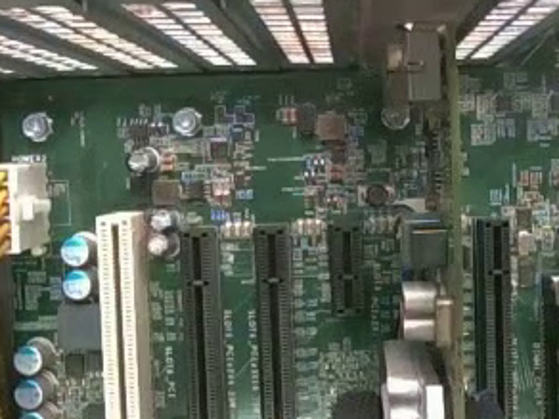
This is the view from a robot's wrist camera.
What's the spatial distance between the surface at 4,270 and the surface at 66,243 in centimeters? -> About 2.0 centimeters, straight-line.
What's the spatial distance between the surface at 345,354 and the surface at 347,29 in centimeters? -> About 10.3 centimeters, straight-line.
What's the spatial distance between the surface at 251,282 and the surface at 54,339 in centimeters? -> About 5.8 centimeters, straight-line.
